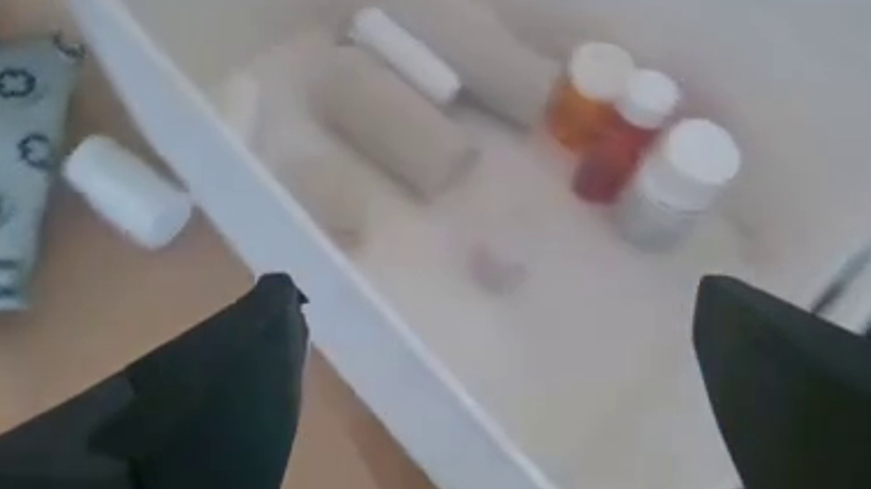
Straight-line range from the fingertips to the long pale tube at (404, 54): 404 mm.
